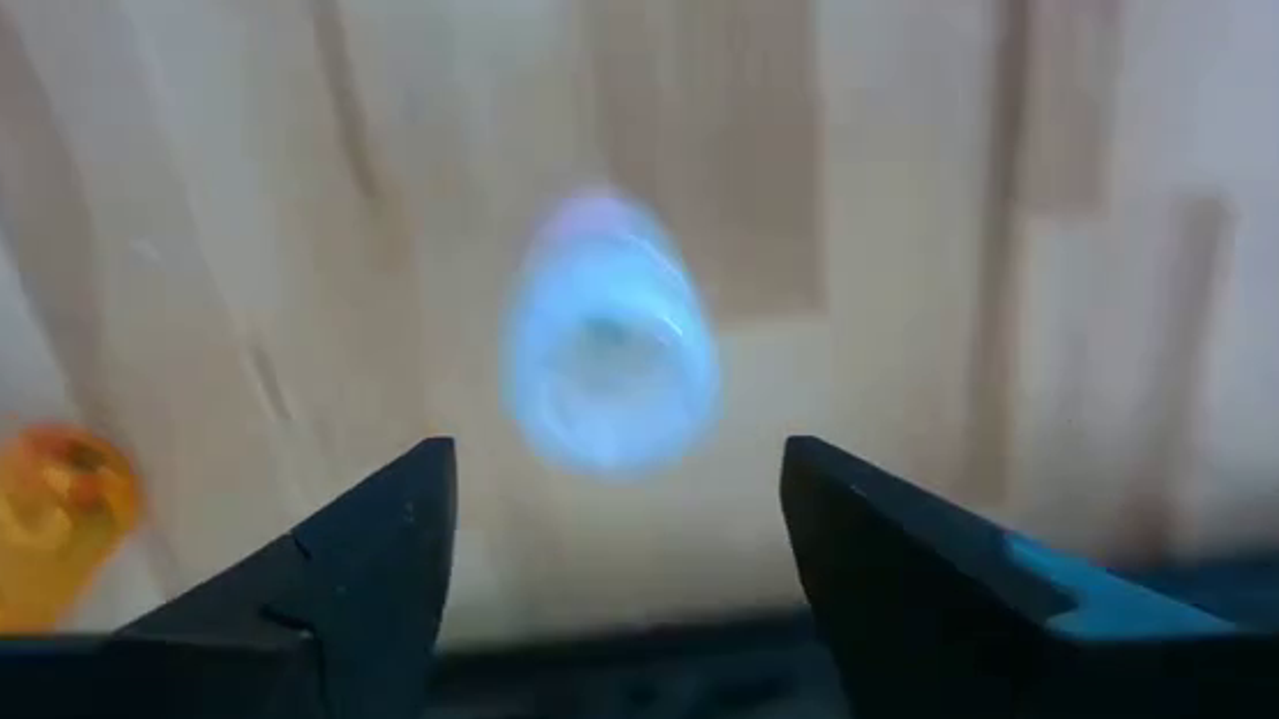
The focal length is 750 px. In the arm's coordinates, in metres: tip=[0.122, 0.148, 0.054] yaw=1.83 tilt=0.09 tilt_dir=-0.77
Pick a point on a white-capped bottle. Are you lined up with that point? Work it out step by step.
White-capped bottle: pixel (611, 356)
Spot straight below the gripper: (644, 459)
Gap right in the picture ≈ -0.006 m
Gap up in the picture ≈ 0.017 m
Picture right, in the arm's axes = (cos(yaw), sin(yaw)) = (cos(1.83), sin(1.83)) = (-0.256, 0.967)
Picture up, in the arm's axes = (-sin(yaw), cos(yaw)) = (-0.967, -0.256)
Move = gap right × picture right + gap up × picture up = -0.006 × (-0.256, 0.967) + 0.017 × (-0.967, -0.256) = (-0.015, -0.010) m
Target = tip + move = (0.122, 0.148) + (-0.015, -0.010) = (0.107, 0.138) m
Distance to move = √((-0.015)² + (-0.010)²) = 0.018 m
Lined up (within 0.02 m)? 0.018 < 0.02, so yes
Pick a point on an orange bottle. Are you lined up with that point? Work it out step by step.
Orange bottle: pixel (31, 519)
Spot straight below the gripper: (644, 459)
Gap right in the picture ≈ -0.132 m
Gap up in the picture ≈ -0.036 m
Picture right, in the arm's axes = (cos(yaw), sin(yaw)) = (cos(1.83), sin(1.83)) = (-0.256, 0.967)
Picture up, in the arm's axes = (-sin(yaw), cos(yaw)) = (-0.967, -0.256)
Move = gap right × picture right + gap up × picture up = -0.132 × (-0.256, 0.967) + (-0.036) × (-0.967, -0.256) = (0.069, -0.118) m
Target = tip + move = (0.122, 0.148) + (0.069, -0.118) = (0.191, 0.030) m
Distance to move = √(0.069² + (-0.118)²) = 0.137 m
Lined up (within 0.02 m)? 0.137 ≥ 0.02, so no
